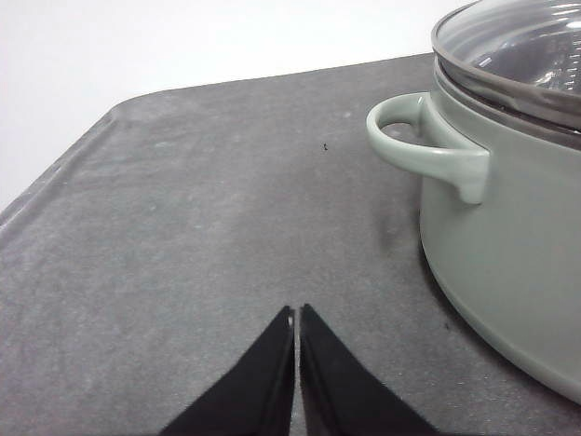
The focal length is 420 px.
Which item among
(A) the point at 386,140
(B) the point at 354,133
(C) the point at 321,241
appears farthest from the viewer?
(B) the point at 354,133

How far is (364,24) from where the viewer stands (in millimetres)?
667

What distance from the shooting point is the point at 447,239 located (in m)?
0.204

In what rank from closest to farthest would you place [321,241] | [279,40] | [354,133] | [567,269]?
[567,269]
[321,241]
[354,133]
[279,40]

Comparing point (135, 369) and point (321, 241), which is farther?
point (321, 241)

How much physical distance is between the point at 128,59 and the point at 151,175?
0.326 meters

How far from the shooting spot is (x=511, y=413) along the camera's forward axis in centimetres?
20.5

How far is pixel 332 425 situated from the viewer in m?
0.072

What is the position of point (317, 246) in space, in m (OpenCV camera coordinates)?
(0.022, 0.023, 0.335)

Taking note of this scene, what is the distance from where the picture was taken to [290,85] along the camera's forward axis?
0.676 metres

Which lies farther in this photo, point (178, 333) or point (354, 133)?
point (354, 133)

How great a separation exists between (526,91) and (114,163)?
1.615 ft

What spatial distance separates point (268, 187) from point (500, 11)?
24.4cm

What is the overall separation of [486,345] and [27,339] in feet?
1.000

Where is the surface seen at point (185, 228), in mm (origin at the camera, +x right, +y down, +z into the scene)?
(-95, 10, 387)

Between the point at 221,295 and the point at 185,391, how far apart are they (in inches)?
2.97

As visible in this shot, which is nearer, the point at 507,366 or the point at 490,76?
the point at 490,76

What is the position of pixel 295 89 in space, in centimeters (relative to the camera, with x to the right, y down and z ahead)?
(0.8, -19.7, 65.0)

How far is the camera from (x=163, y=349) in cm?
27.8

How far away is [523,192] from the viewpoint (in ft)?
0.507

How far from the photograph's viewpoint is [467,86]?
0.171 metres

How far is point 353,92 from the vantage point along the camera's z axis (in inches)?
23.63

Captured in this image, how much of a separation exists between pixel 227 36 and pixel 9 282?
0.492 meters
